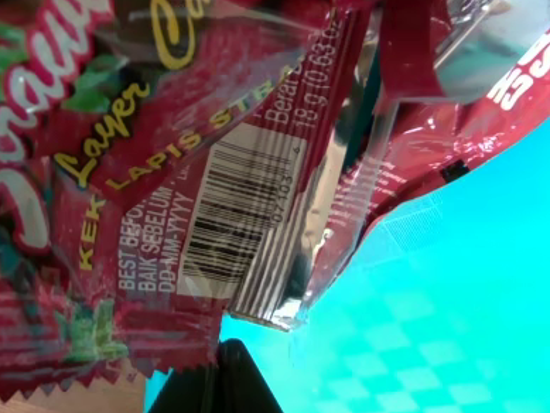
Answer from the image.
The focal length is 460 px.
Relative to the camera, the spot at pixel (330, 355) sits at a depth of 16.4 cm.
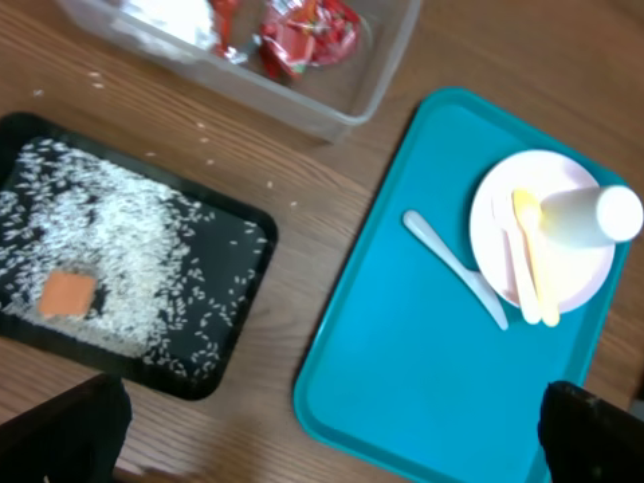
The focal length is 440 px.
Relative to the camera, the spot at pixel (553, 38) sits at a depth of 53.2 cm.
